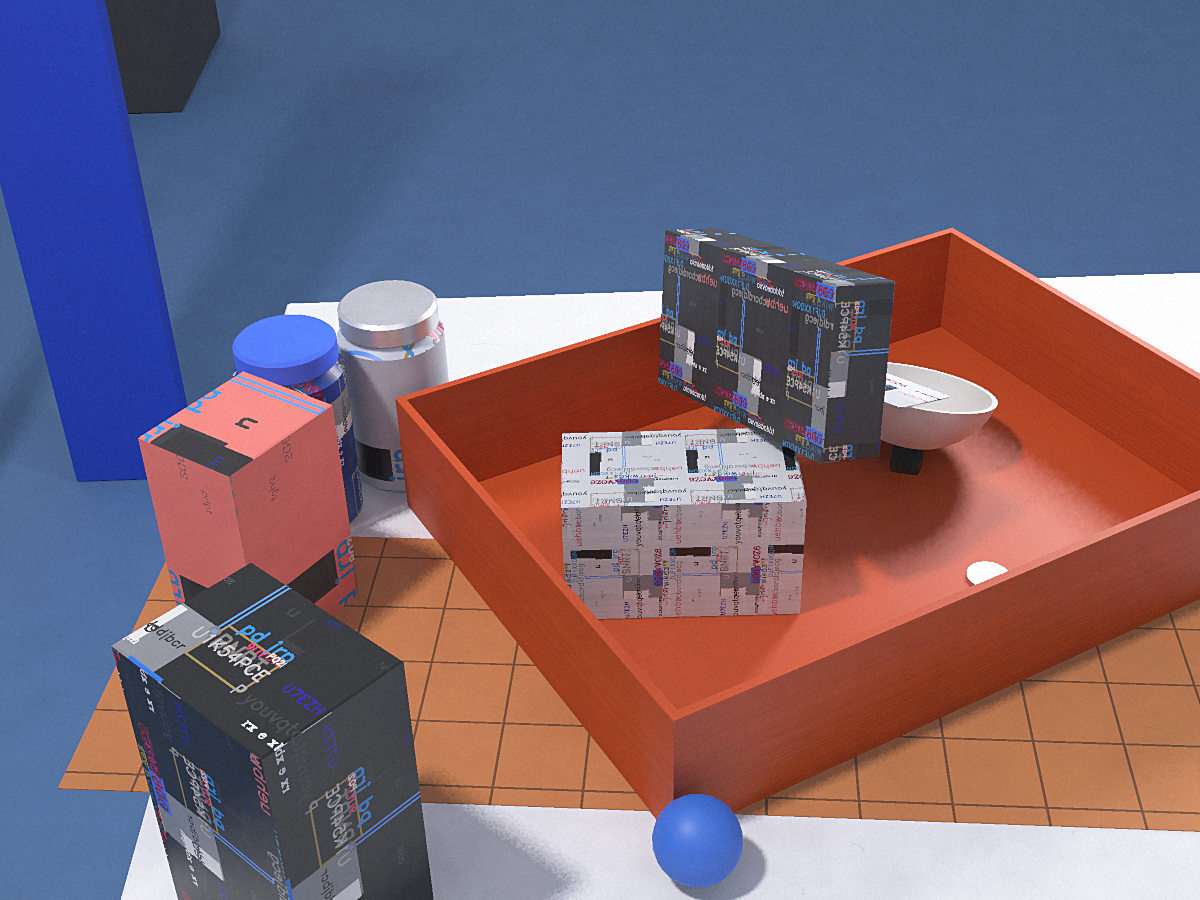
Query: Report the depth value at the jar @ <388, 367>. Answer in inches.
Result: 35.2 inches
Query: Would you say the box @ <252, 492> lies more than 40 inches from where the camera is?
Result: nope
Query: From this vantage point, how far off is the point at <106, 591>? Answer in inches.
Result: 81.3 inches
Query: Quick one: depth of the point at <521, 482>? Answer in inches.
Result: 37.5 inches
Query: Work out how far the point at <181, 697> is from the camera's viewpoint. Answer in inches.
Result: 23.3 inches
